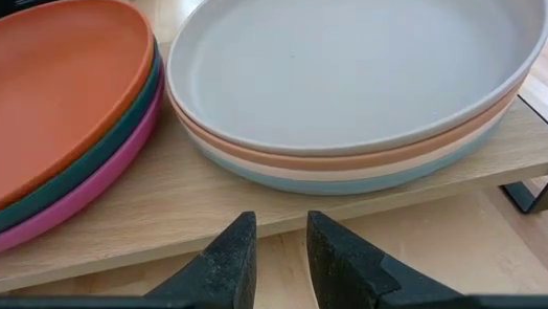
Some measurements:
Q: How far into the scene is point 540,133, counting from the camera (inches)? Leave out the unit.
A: 6.9
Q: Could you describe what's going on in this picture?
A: Two stacks of round, shallow plates or trays sit on a light wooden surface. The left stack has bold colours with orange on top, while the right one has softer colours with pale grey on top. Dark gripper fingers reach in from the bottom edge.
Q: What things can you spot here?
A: I can see two stacks of colourful plates or trays, a light wooden board, a piece of black metal and dark gripper fingers.
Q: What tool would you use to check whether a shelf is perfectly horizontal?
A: A spirit level
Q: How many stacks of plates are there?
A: There are two stacks of plates.
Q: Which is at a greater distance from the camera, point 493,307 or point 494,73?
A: point 494,73
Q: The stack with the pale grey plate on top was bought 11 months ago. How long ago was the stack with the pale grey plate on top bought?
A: 11 months ago
